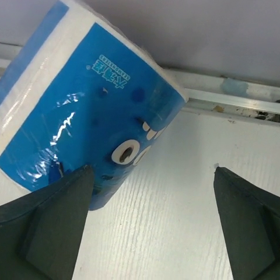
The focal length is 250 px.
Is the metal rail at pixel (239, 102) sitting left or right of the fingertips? right
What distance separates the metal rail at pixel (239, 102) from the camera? 9.8 inches
